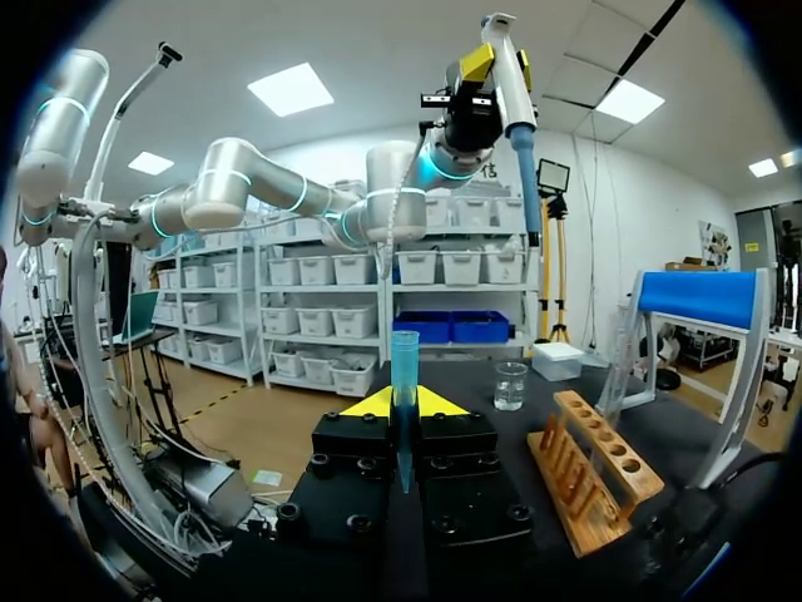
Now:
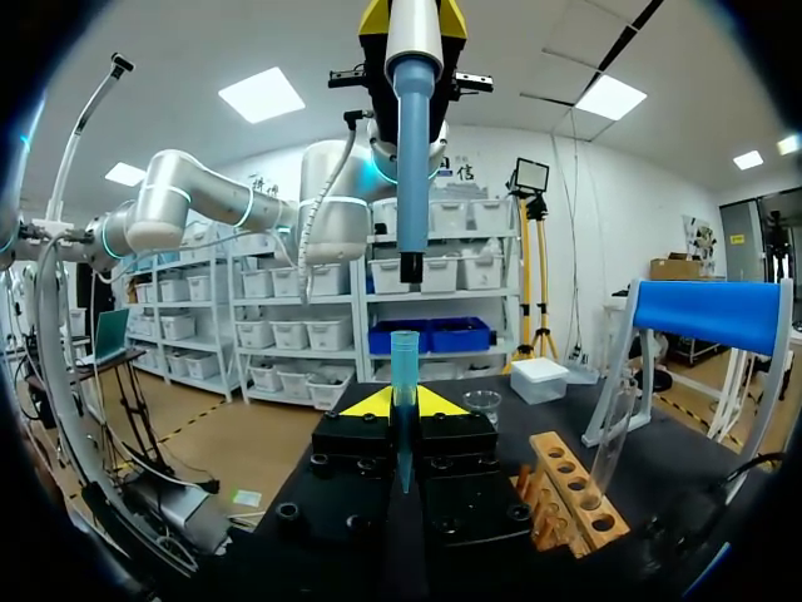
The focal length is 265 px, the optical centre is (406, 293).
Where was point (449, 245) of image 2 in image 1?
[472, 240]
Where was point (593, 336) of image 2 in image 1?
[607, 335]
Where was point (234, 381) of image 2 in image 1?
[257, 366]
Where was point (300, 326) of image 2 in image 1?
[325, 313]
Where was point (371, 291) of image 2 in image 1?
[397, 281]
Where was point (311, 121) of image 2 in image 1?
[338, 115]
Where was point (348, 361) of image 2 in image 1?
[372, 349]
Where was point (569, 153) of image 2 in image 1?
[589, 155]
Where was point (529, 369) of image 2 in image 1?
[549, 349]
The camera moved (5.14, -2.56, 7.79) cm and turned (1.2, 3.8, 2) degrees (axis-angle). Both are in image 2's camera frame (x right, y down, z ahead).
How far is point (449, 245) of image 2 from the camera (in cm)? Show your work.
In image 1: (472, 240)
Lens distortion: small
With the camera's turn undone = (472, 240) rotated by (-1.2, -3.8, -2) degrees = (452, 245)
Parallax in x = 452 - 449 = 3 px, too small to triangulate
Depth ≈ 223.6 cm
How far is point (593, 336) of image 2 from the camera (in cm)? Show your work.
In image 1: (607, 335)
Lens distortion: too large to triangulate
Depth ≈ 224.0 cm
